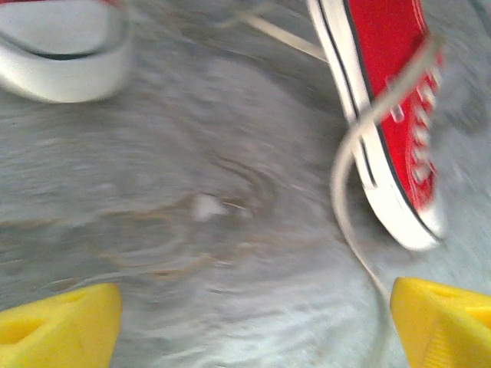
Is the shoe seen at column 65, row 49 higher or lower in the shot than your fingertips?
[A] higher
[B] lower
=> [A]
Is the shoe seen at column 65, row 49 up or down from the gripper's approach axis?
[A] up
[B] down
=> [A]
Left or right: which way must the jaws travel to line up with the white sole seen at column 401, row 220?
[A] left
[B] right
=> [B]
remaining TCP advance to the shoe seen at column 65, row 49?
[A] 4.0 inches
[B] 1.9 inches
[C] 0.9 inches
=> [A]
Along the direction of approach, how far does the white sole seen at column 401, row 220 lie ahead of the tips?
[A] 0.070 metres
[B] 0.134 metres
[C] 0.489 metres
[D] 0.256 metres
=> [B]
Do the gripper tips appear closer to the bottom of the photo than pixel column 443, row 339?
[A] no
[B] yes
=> [A]
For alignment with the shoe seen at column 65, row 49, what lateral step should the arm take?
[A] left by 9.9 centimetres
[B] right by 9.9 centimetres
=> [A]
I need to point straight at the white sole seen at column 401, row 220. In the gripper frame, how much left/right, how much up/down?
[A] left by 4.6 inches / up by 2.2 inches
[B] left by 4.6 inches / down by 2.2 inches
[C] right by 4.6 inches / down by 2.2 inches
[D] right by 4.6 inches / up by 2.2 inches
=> [C]
